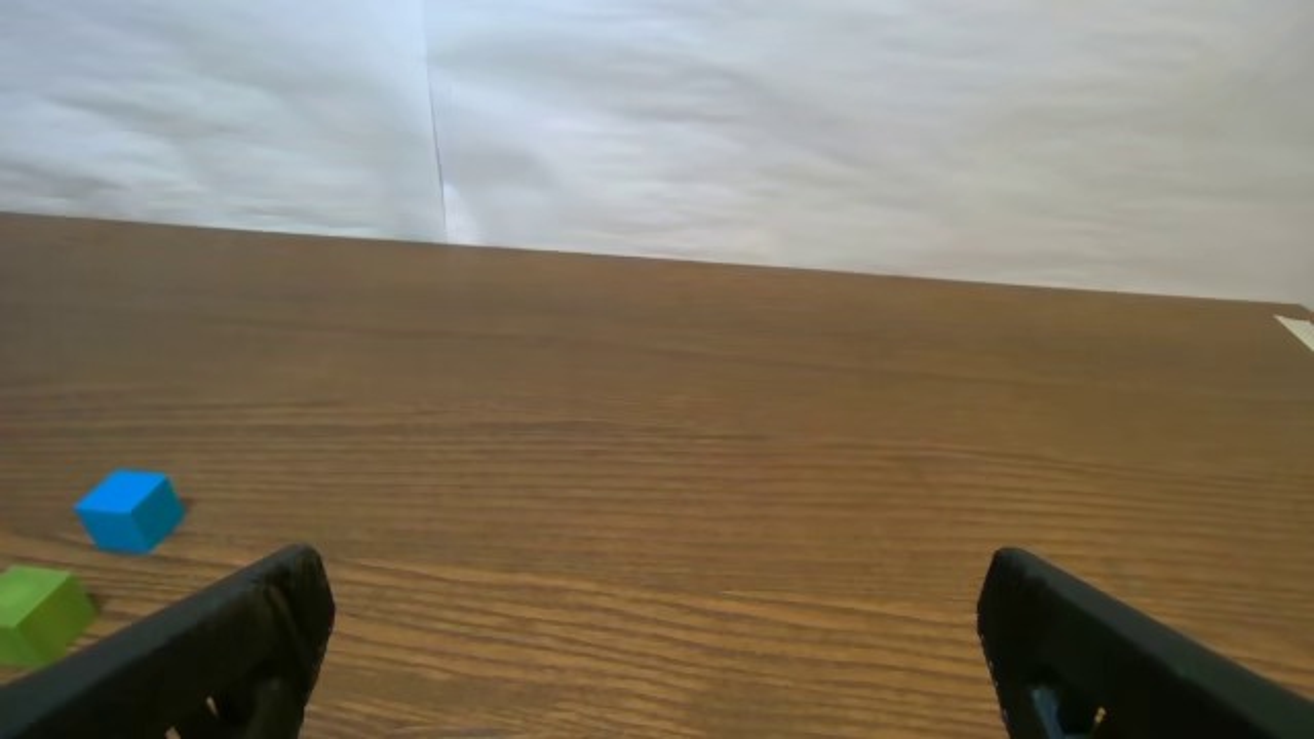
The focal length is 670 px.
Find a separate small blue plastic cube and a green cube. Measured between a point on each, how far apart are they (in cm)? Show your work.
Separate small blue plastic cube: at (130, 512), depth ≈ 30.2 cm
Green cube: at (48, 614), depth ≈ 25.8 cm
Difference across the image ≈ 3.1 cm
Depth difference = 30.2 - 25.8 = 4.4 cm
Distance = √(difference across the image² + depth difference²) = √(3.1² + 4.4²) = 5.4 cm
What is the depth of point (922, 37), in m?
0.516
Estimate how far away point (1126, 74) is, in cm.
52.0
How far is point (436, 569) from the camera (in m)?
0.315
